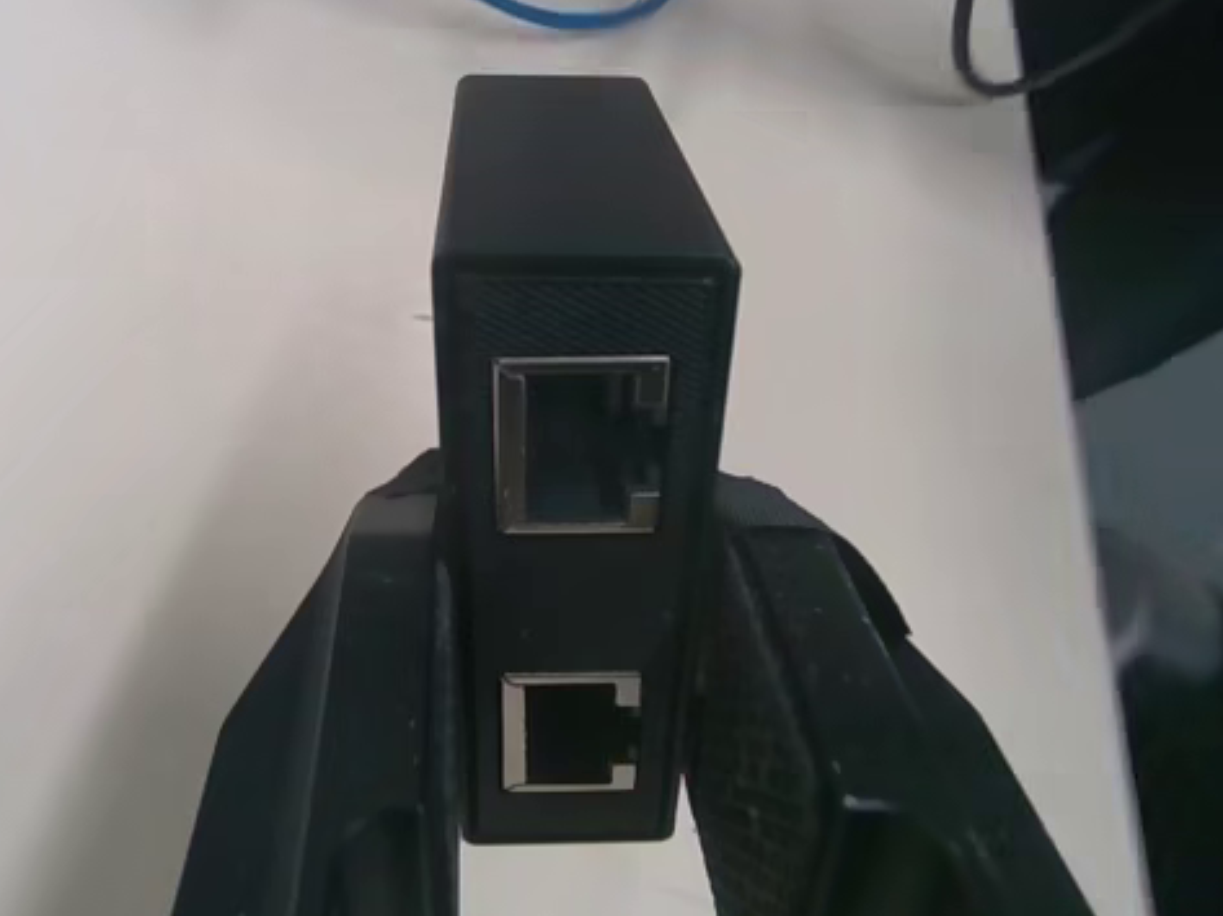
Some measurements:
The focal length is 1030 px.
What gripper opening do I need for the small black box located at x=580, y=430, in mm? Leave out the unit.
19

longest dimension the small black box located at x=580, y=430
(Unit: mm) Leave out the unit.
73

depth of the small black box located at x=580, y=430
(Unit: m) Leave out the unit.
0.071

